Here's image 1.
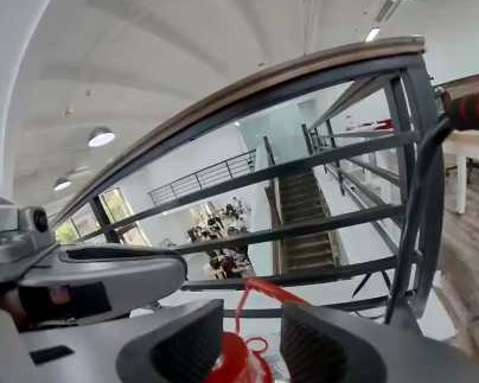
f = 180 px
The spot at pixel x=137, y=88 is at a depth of 412 centimeters.
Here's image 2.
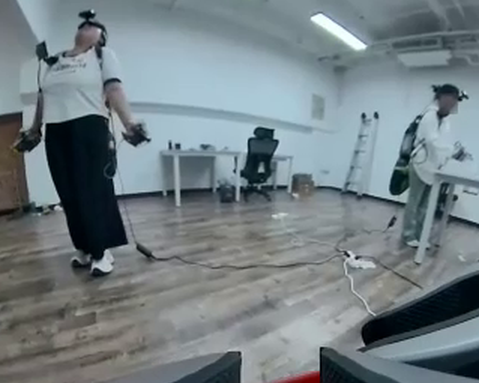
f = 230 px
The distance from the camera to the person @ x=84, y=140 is 122 centimeters.
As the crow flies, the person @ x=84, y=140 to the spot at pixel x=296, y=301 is 145 centimeters.
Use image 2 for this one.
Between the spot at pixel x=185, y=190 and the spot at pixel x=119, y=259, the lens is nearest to the spot at pixel x=119, y=259.
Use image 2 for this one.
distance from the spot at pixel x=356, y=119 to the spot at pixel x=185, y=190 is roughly 400 centimeters
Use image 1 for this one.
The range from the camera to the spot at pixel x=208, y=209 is 813 centimeters.
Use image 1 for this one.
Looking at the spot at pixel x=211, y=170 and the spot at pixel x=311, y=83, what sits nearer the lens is the spot at pixel x=311, y=83.
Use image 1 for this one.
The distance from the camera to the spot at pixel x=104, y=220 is 78 centimeters.
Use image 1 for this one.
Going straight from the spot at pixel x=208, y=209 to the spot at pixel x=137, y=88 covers 551 centimeters.
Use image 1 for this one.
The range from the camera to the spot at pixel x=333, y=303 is 54 centimeters.
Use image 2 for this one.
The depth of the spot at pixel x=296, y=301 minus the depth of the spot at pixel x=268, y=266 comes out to -39 centimeters.
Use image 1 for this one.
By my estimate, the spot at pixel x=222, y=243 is 59 centimeters from the camera.
